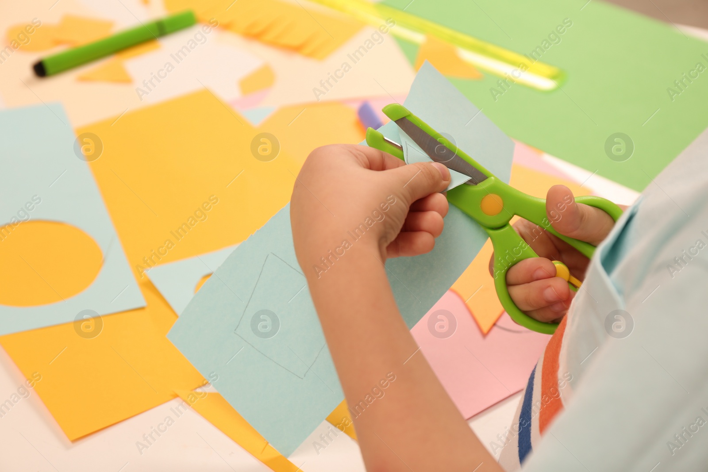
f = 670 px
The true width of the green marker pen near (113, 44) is 1.1 centimeters.
